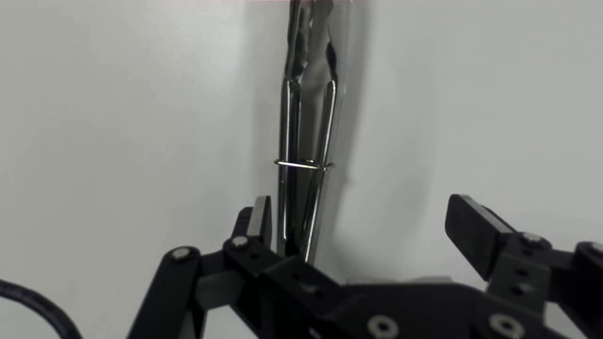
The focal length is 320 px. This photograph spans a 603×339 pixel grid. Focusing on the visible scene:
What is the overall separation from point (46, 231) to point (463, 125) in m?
0.271

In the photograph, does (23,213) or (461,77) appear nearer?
(461,77)

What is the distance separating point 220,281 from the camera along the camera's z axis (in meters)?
0.106

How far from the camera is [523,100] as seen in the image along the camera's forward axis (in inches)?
6.36

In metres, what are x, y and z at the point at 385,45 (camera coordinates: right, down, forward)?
(0.047, -0.065, 0.170)

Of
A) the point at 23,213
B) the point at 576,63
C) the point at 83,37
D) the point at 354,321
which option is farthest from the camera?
the point at 23,213

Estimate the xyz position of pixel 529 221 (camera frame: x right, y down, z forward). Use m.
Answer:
(0.120, 0.027, 0.166)

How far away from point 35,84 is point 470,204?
265 mm

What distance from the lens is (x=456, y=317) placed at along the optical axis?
77 millimetres

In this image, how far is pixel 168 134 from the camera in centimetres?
19.7

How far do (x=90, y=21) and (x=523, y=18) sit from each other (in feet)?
0.797

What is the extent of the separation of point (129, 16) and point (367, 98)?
0.151m

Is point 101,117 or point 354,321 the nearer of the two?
point 354,321

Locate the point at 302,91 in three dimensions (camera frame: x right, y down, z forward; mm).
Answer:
(3, -42, 174)

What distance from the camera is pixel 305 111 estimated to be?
17.5 centimetres

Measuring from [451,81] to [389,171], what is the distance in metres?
0.055

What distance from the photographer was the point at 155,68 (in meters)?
0.195

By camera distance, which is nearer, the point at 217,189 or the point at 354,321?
the point at 354,321

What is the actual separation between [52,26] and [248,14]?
13.0 centimetres

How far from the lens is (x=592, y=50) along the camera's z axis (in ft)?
0.506

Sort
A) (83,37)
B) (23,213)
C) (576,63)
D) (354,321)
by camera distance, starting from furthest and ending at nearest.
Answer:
1. (23,213)
2. (83,37)
3. (576,63)
4. (354,321)

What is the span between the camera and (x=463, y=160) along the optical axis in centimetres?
16.9

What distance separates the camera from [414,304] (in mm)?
81
